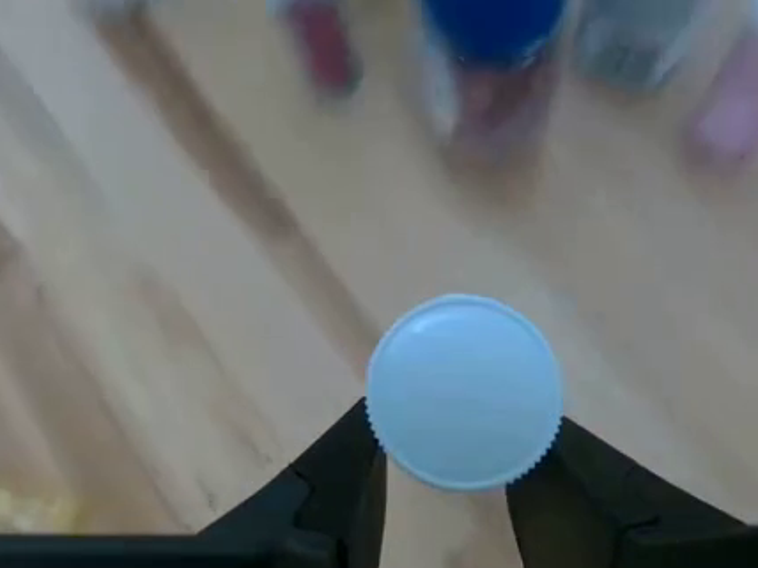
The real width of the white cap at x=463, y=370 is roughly 1 in.
